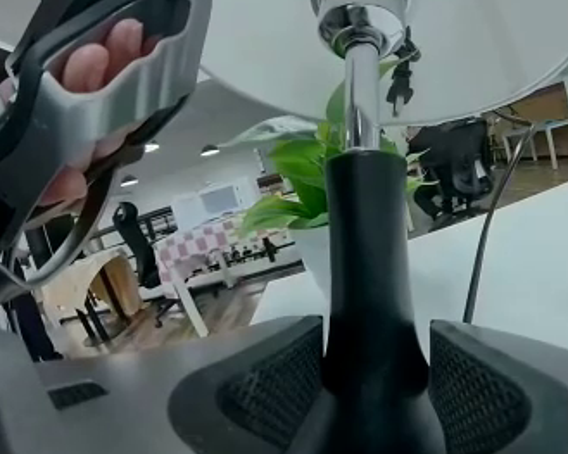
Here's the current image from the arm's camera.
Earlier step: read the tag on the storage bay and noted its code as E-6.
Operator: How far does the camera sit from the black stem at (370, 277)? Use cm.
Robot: approx. 9.5cm
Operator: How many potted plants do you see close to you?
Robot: Just one
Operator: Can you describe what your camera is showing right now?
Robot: I see a black and chrome upright with a white shade above it, standing between my two dark gripper pads, with a leafy green plant in a white pot just behind. A hand is holding a grey and black handle at the left. In the background is a room with tables, office chairs and a wooden floor.
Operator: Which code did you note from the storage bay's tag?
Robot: The code I noted from the tag was E-6.
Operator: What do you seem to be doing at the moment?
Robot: I seem to be getting ready to grip a lamp by its upright, or already gripping it.
